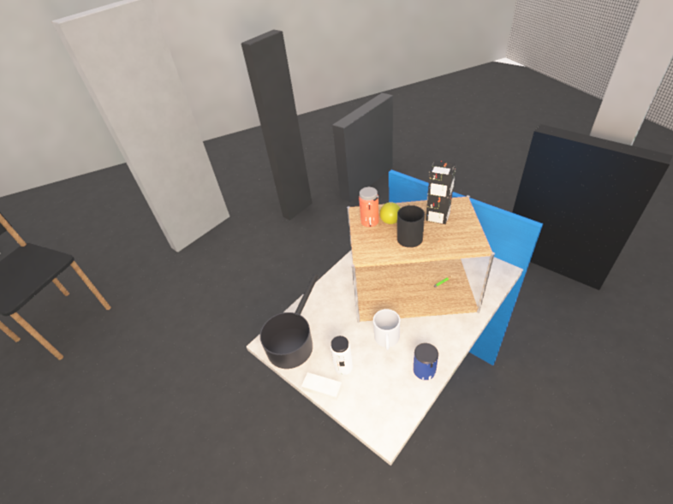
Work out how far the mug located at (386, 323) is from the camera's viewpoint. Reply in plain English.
It's roughly 1.43 m from the lens.
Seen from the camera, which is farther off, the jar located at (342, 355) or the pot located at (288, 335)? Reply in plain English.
The pot sits farther back.
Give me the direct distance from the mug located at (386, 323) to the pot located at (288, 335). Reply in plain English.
Just about 0.35 m.
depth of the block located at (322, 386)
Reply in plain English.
It's about 1.27 m away.
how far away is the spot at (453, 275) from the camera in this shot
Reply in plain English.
Its depth is about 1.57 m.
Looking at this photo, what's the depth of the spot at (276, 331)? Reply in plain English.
The spot at (276, 331) sits about 1.45 m away.
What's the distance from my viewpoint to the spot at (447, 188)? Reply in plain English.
Estimated at 1.26 m.
